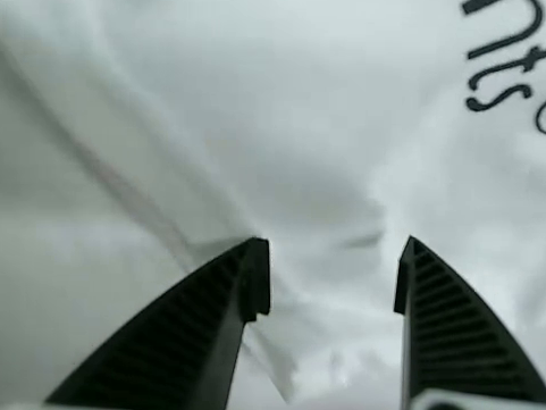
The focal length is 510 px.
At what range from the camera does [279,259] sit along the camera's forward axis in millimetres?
148

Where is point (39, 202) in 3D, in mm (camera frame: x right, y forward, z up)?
(-57, 128, 1)

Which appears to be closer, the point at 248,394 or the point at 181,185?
the point at 181,185

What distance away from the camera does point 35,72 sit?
0.349 feet

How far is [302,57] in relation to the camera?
112 millimetres

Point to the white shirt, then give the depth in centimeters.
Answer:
[271, 81], 11.4 centimeters

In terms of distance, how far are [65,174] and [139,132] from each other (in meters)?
0.022

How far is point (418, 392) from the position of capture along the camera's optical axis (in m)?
0.082

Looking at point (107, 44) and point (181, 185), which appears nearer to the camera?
point (107, 44)

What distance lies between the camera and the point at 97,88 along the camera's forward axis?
110 millimetres

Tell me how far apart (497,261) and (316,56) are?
93 millimetres

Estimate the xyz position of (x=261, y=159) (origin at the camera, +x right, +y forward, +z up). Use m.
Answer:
(-0.003, 0.127, 0.011)

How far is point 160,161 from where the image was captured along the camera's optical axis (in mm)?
124

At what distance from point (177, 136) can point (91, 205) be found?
0.029 meters

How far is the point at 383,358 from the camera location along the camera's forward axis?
0.629ft

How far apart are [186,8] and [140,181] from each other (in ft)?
0.145

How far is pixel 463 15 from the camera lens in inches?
4.34

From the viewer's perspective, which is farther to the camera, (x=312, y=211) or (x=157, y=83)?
(x=312, y=211)
